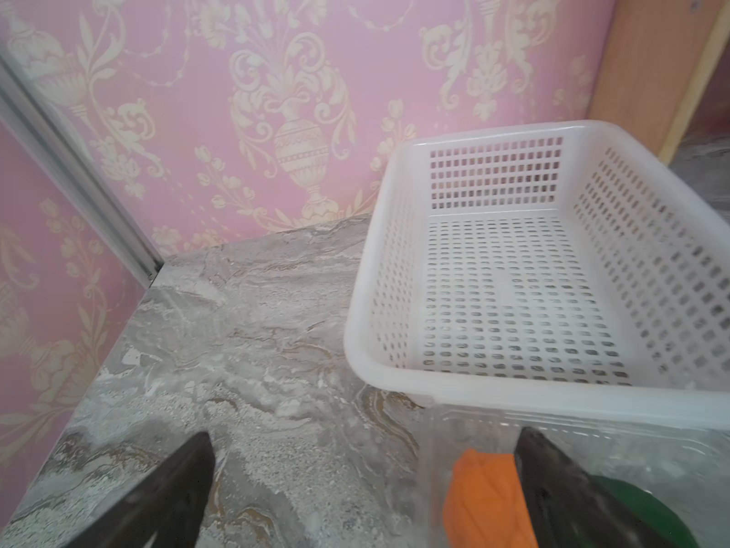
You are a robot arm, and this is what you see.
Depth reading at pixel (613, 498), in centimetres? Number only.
6.7
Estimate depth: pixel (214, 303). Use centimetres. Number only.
43.0
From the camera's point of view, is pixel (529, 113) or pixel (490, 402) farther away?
pixel (529, 113)
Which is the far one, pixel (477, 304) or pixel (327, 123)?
pixel (327, 123)
